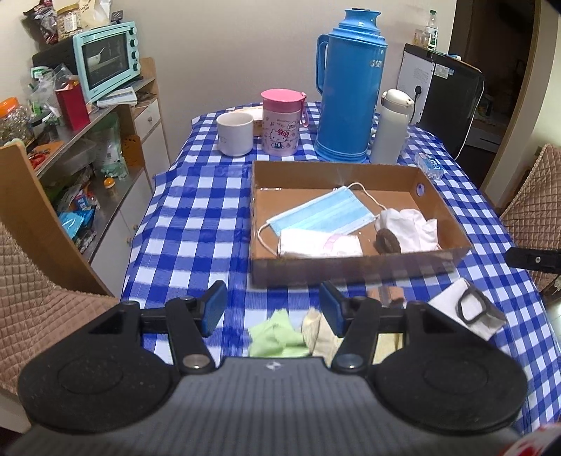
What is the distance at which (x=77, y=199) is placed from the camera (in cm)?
78.2

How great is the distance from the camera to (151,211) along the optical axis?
0.47 metres

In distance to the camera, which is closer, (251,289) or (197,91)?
(251,289)

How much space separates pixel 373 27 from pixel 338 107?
0.20 metres

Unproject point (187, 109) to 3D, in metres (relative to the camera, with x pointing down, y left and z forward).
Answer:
(-0.585, 0.449, 1.224)

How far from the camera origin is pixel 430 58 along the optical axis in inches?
29.93

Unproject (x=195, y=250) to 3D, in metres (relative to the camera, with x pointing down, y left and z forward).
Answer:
(0.043, 0.118, 0.383)

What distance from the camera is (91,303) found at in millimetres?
616

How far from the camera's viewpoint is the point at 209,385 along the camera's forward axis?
0.165ft

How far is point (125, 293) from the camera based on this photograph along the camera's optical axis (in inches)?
12.65

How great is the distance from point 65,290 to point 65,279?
78 mm

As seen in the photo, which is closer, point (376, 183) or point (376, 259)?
point (376, 259)

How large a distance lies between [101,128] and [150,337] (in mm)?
991

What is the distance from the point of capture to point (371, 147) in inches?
24.42

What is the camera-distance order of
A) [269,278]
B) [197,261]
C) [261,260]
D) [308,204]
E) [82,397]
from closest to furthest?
[82,397], [261,260], [269,278], [197,261], [308,204]

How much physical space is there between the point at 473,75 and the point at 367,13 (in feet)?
2.59

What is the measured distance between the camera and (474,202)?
51.1cm

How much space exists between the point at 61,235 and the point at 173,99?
912mm

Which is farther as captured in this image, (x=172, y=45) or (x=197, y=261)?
(x=172, y=45)

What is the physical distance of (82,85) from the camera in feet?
2.13

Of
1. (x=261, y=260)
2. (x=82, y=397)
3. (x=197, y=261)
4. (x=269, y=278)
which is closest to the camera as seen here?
(x=82, y=397)

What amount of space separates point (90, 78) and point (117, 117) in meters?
0.23

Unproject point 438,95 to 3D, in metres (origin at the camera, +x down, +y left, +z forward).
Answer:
(-0.516, -0.673, 0.821)
